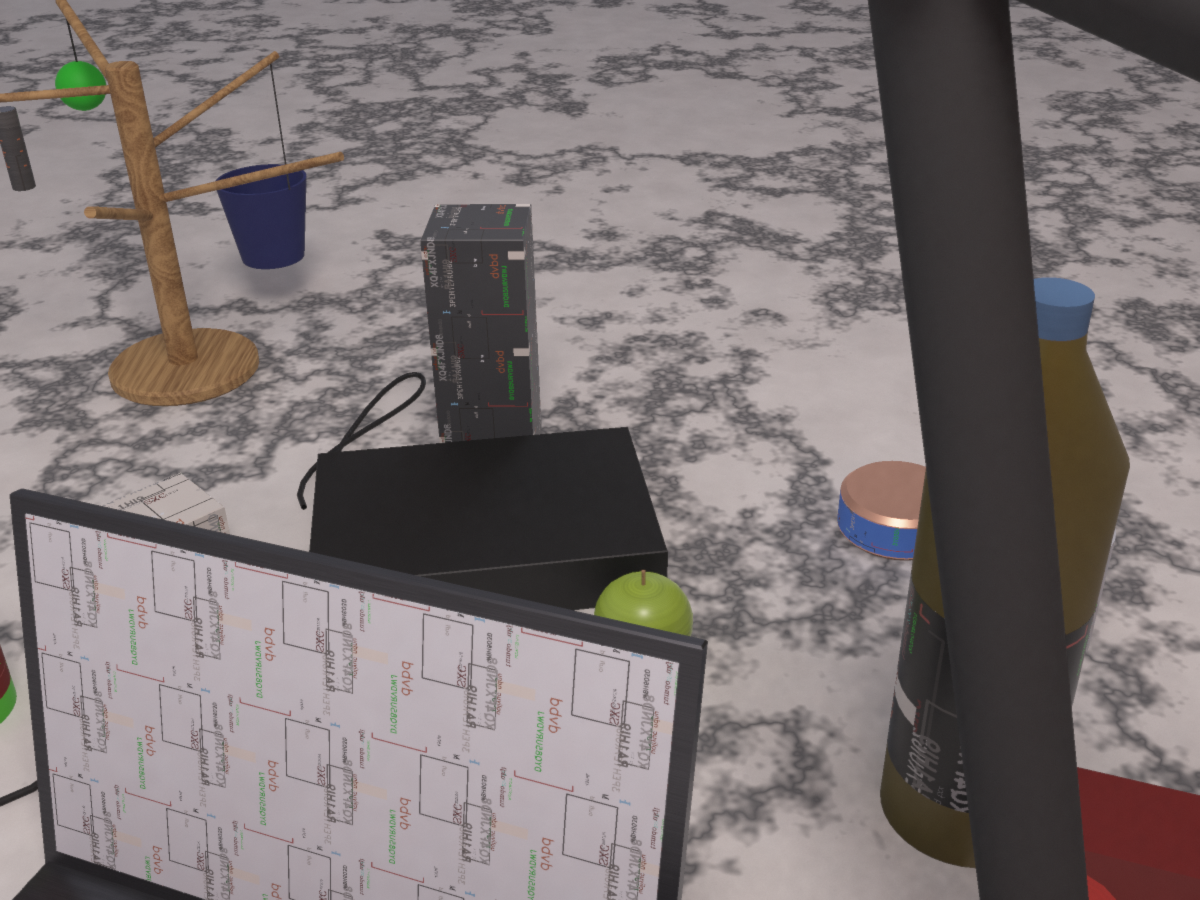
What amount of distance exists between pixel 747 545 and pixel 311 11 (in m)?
1.833

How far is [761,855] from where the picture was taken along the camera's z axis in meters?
0.677

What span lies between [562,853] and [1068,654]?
0.255m

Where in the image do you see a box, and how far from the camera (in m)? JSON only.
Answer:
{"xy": [495, 513], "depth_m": 0.880}

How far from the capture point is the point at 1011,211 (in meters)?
0.392

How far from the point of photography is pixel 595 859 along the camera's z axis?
1.782 feet

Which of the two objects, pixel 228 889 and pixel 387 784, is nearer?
pixel 387 784

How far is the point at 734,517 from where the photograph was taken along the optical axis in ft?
3.103

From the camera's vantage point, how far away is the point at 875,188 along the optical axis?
153.3 cm

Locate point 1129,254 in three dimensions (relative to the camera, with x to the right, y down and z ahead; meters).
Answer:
(0.564, -0.208, 1.351)

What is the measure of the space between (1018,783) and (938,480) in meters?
0.119

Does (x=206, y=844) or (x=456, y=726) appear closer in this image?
(x=456, y=726)

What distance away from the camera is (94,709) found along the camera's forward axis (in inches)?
24.43

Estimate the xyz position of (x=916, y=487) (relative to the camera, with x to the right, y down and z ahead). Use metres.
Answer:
(0.228, 0.027, 0.913)

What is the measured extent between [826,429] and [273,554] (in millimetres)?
600

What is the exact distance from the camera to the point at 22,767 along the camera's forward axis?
740 mm

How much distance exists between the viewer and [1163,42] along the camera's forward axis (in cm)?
33.7

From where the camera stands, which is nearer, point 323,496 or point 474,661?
point 474,661
